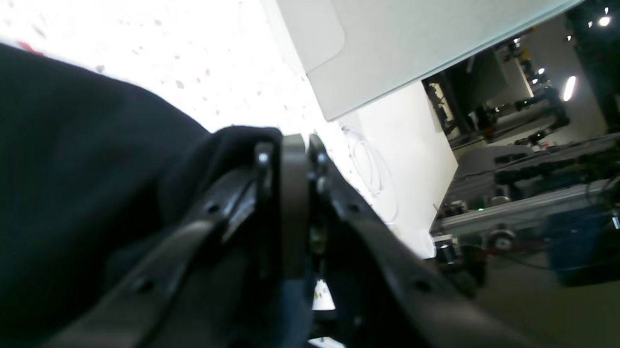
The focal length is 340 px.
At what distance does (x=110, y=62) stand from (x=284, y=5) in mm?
404

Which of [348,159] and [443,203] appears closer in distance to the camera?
[348,159]

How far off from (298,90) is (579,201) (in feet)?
2.253

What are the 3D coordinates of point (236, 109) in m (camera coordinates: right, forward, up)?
(-0.107, 0.489, 0.095)

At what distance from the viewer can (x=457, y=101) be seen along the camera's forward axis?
1.652 m

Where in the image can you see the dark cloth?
(50, 183)

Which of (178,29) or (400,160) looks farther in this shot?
(400,160)

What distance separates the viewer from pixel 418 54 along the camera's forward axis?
57.4 centimetres

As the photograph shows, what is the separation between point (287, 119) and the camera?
1.925 ft

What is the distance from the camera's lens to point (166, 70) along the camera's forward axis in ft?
1.340

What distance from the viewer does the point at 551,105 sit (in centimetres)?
327.5

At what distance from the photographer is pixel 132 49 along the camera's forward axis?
380 mm

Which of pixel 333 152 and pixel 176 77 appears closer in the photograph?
pixel 176 77

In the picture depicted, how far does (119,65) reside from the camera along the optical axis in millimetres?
359

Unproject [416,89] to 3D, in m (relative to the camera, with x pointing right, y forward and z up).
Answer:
(0.429, 1.413, 0.346)

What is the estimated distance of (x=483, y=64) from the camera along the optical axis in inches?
60.10

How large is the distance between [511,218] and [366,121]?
0.423 m

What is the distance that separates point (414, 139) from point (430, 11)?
66.1 centimetres
